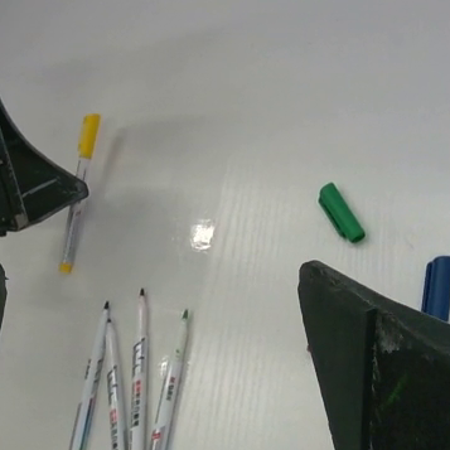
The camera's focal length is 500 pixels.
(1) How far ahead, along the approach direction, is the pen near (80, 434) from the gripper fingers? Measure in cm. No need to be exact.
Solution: Around 2 centimeters to go.
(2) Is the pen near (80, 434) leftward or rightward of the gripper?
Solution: left
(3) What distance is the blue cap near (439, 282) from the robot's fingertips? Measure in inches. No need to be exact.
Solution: Roughly 8 inches.
